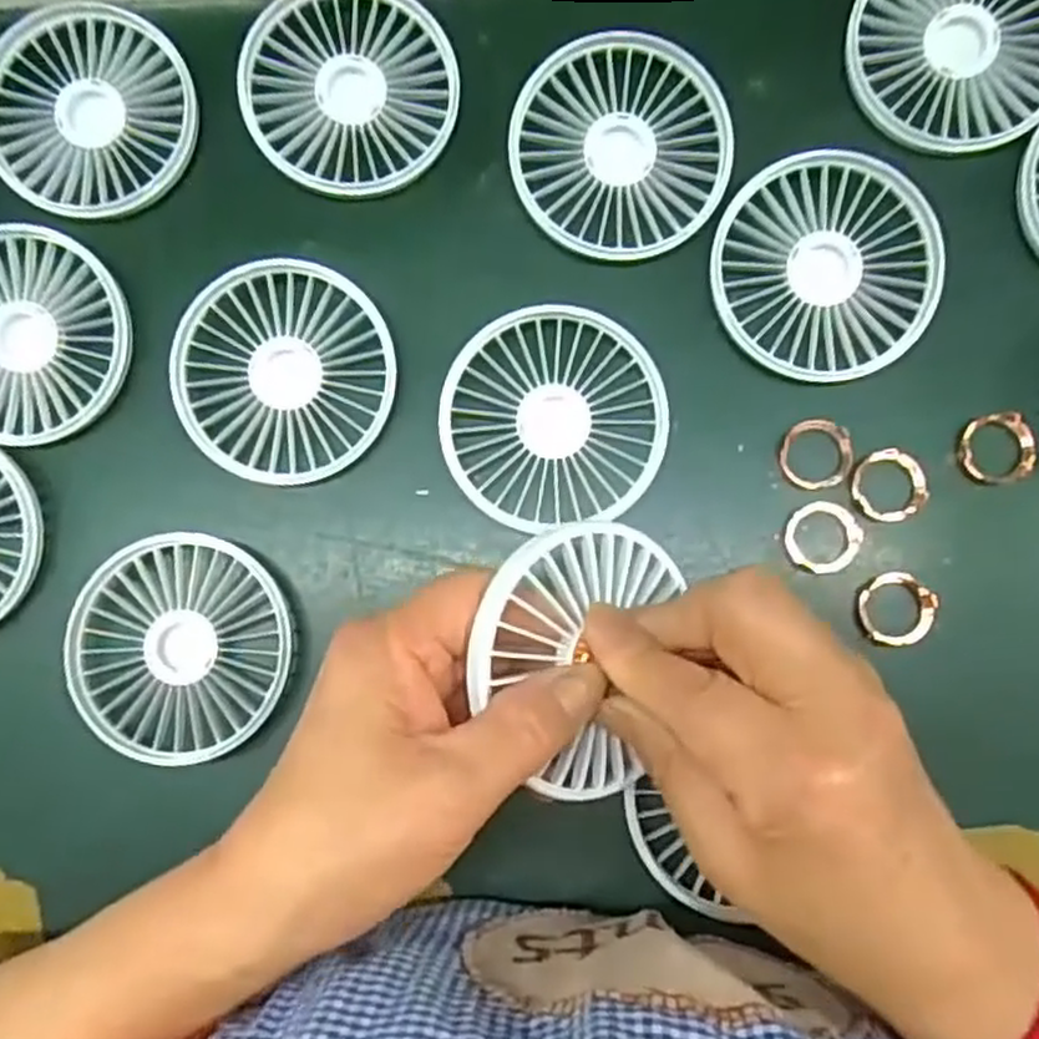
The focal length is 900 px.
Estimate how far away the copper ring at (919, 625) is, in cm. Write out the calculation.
Opposite edges: (854, 606), (940, 606)
Actual size ~ 3.3 cm
Size in pixels = 940 - 854 = 86 px
Distance from the camera = focal length * actual size / size in pixels = 900 * 3.3 / 86 = 34.5 cm
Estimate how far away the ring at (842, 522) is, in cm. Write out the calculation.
Opposite edges: (782, 537), (863, 537)
Actual size ~ 3.2 cm
Size in pixels = 863 - 782 = 81 px
Distance from the camera = focal length * actual size / size in pixels = 900 * 3.2 / 81 = 35.6 cm
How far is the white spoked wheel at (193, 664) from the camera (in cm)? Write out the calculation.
Opposite edges: (63, 646), (296, 646)
Actual size ~ 9.3 cm
Size in pixels = 296 - 63 = 233 px
Distance from the camera = focal length * actual size / size in pixels = 900 * 9.3 / 233 = 35.9 cm
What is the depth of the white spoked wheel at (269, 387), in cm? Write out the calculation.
Opposite edges: (285, 258), (285, 487)
Actual size ~ 9.3 cm
Size in pixels = 487 - 258 = 229 px
Distance from the camera = focal length * actual size / size in pixels = 900 * 9.3 / 229 = 36.6 cm
